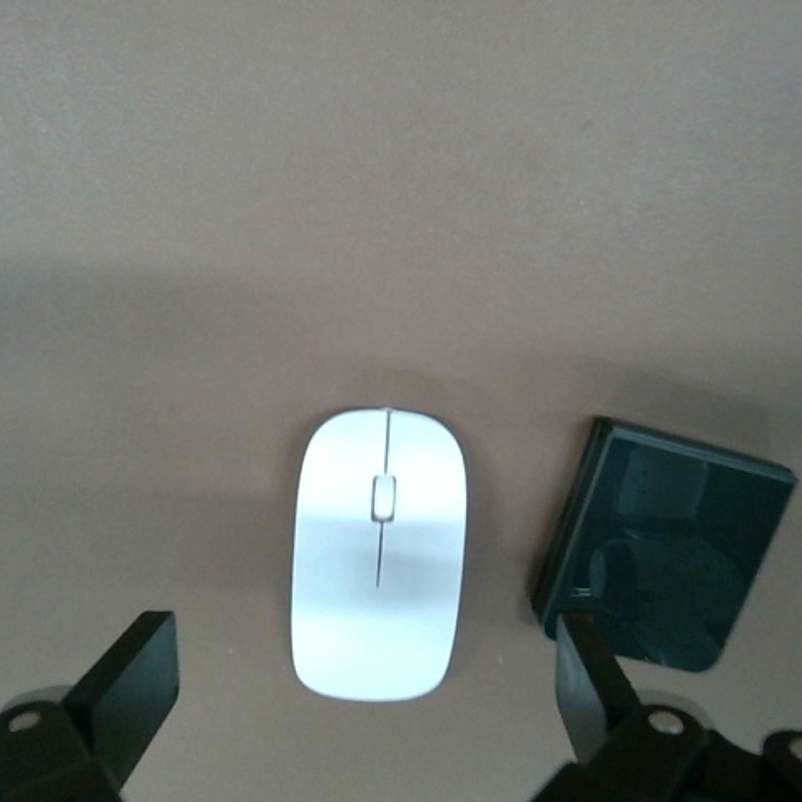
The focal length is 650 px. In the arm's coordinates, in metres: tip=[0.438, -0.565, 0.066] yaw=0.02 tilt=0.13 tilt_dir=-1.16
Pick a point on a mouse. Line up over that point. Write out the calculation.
Mouse: at (378, 553)
Spot straight below the gripper: (368, 569)
Offset right in the picture ≈ 0.003 m
Offset up in the picture ≈ 0.005 m
Picture right, in the arm's axes = (cos(yaw), sin(yaw)) = (cos(0.02), sin(0.02)) = (1.000, 0.020)
Picture up, in the arm's axes = (-sin(yaw), cos(yaw)) = (-0.020, 1.000)
Move = offset right · picture right + offset up · picture up = 0.003 · (1.000, 0.020) + 0.005 · (-0.020, 1.000) = (0.003, 0.005) m
Goal = tip + move = (0.438, -0.565) + (0.003, 0.005) = (0.441, -0.560) m
Distance to move = √(0.003² + 0.005²) = 0.006 m
Lined up to begin with (within 0.02 m)? 0.006 < 0.02, so yes
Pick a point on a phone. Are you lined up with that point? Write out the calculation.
Phone: at (667, 543)
Spot straight below the gripper: (368, 569)
Offset right in the picture ≈ 0.102 m
Offset up in the picture ≈ 0.001 m
Picture right, in the arm's axes = (cos(yaw), sin(yaw)) = (cos(0.02), sin(0.02)) = (1.000, 0.020)
Picture up, in the arm's axes = (-sin(yaw), cos(yaw)) = (-0.020, 1.000)
Move = offset right · picture right + offset up · picture up = 0.102 · (1.000, 0.020) + 0.001 · (-0.020, 1.000) = (0.102, 0.003) m
Goal = tip + move = (0.438, -0.565) + (0.102, 0.003) = (0.540, -0.562) m
Distance to move = √(0.102² + 0.003²) = 0.102 m
Lined up (within 0.02 m)? 0.102 ≥ 0.02, so no
